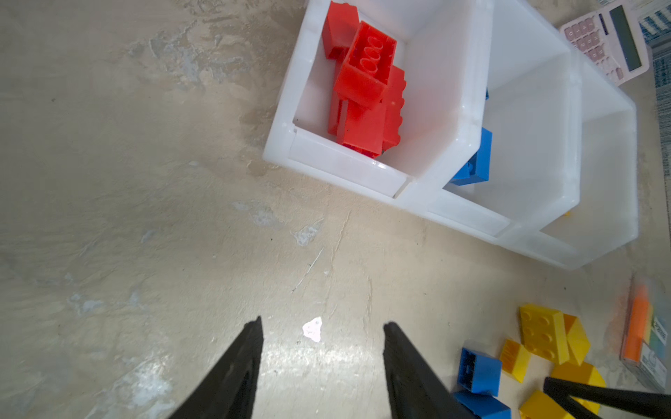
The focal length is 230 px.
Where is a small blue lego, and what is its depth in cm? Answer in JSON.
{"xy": [478, 379], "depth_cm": 22.5}
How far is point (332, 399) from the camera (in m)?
0.188
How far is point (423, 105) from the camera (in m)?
0.192
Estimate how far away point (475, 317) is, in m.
0.252
